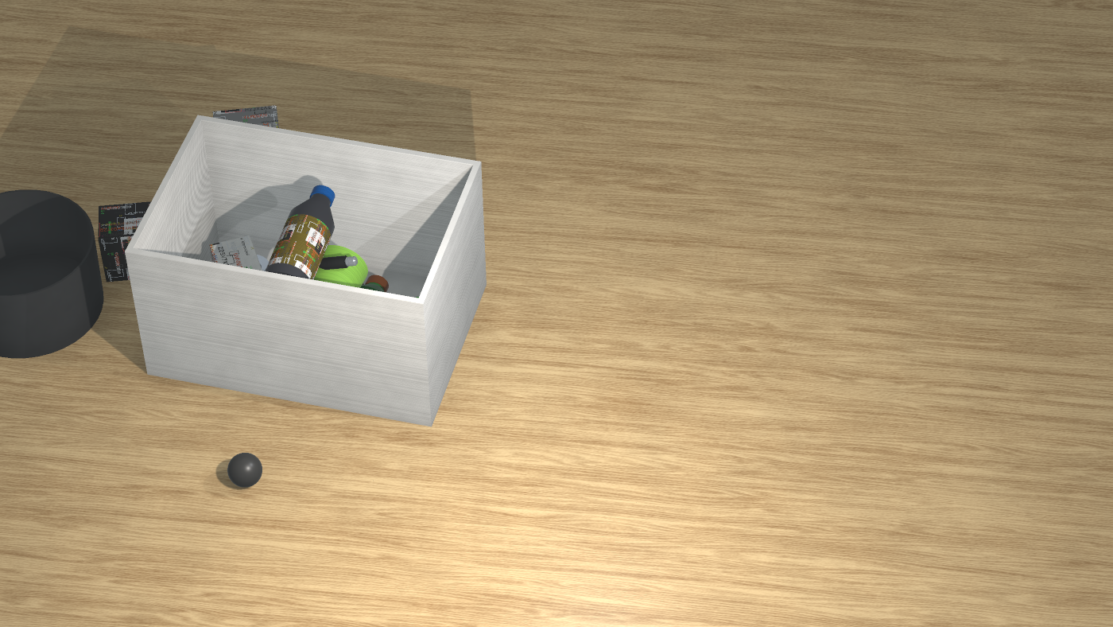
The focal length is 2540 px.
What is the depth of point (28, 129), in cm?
360.1
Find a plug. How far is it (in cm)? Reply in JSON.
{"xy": [338, 262], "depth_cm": 318.4}
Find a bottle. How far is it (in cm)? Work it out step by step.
Position in the image: (304, 236)
Opposite edges: (285, 224), (328, 242)
Size in pixels = √((328 - 285)² + (242 - 224)²) = 47 px
Actual size ≈ 5.7 cm
Distance = focal length × actual size / size in pixels = 2540 × 5.7 / 47 = 308.0 cm
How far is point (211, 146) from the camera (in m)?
3.308
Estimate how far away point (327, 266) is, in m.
3.190
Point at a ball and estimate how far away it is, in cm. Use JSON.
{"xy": [245, 469], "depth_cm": 310.1}
